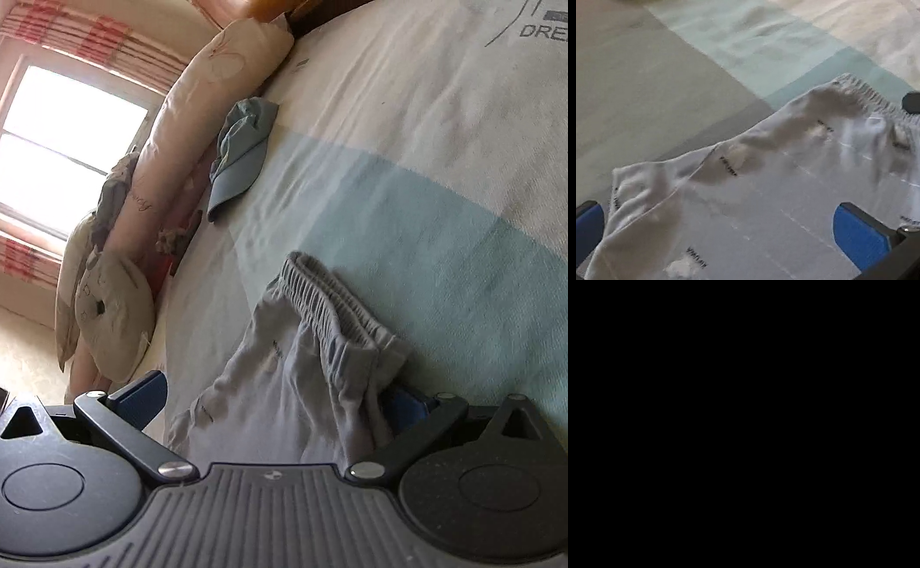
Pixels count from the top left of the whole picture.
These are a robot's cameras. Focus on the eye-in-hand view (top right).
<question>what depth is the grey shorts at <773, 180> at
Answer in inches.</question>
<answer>About 12.4 in from the camera.</answer>
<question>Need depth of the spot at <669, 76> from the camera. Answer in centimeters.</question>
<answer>Depth: 38.9 cm.</answer>
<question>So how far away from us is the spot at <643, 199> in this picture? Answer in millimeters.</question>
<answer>Approximately 271 mm.</answer>
